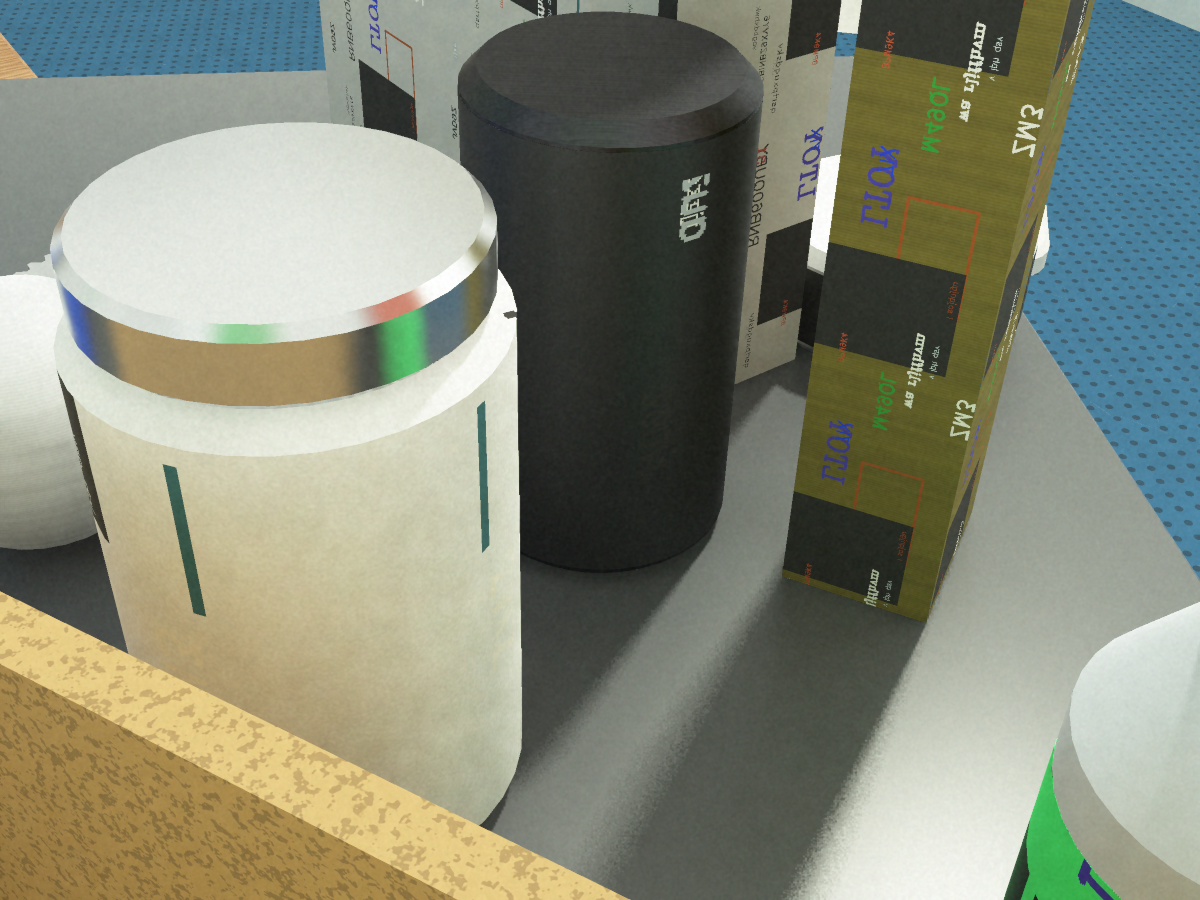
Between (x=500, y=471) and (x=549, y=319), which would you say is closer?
(x=500, y=471)

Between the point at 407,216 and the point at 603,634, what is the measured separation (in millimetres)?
142

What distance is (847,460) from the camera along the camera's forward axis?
13.00 inches

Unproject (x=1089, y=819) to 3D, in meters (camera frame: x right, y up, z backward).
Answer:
(0.070, -0.053, -0.205)

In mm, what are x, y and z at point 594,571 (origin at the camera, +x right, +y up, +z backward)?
(-1, -30, -354)

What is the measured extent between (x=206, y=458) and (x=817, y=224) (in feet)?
0.855

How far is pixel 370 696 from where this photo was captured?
0.249 metres

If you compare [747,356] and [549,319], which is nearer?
[549,319]

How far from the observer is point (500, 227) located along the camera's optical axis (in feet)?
1.002

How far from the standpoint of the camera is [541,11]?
38.4 centimetres

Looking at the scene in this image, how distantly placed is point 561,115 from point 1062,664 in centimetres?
17.4

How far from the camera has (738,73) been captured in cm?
30.4

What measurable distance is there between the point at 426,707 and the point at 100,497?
6.7 centimetres

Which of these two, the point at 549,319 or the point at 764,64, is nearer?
the point at 549,319

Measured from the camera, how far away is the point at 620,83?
0.299 metres

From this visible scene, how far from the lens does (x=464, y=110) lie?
30.2 centimetres

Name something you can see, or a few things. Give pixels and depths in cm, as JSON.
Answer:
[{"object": "jar", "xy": [308, 439], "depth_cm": 21.4}]

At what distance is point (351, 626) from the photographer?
237mm
